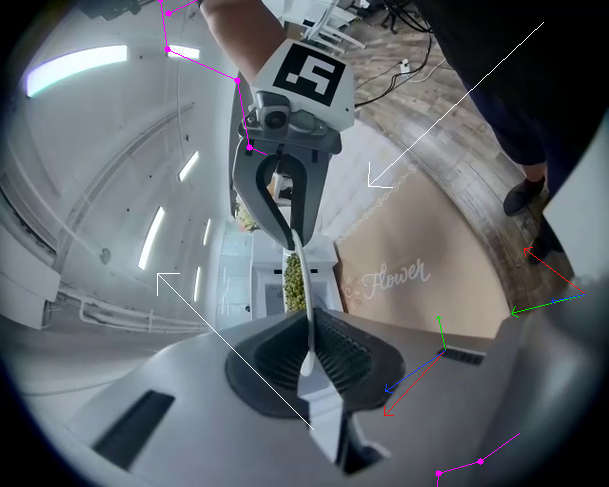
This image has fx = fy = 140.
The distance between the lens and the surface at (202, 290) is 4.38 m.
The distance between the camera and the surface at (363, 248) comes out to 0.34 m.
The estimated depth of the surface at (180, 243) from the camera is 3.79 m.
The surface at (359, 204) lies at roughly 0.36 m from the camera.
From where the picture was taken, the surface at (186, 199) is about 3.84 m away.
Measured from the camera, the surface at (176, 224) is 3.55 m away.
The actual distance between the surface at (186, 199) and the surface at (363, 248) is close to 5.57 m.
